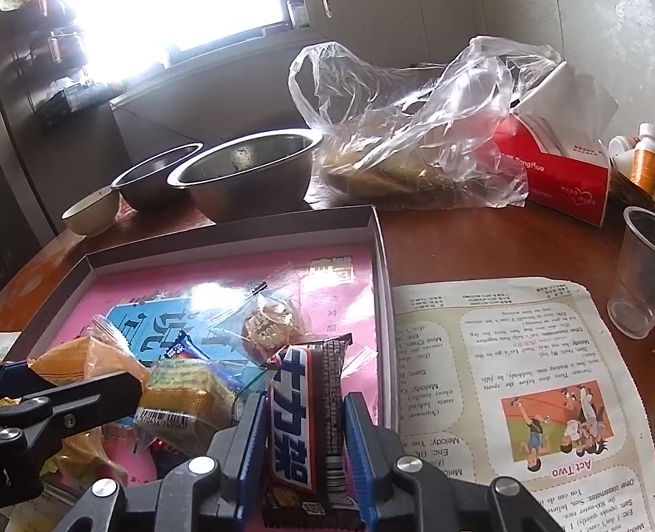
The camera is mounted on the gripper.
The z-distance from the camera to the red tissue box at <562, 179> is 0.26m.
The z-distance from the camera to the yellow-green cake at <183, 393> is 0.11m.
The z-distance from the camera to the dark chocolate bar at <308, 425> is 0.11m.
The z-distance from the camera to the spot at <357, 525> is 0.09m.
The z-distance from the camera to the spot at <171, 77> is 1.04m.
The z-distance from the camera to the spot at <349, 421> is 0.10m.
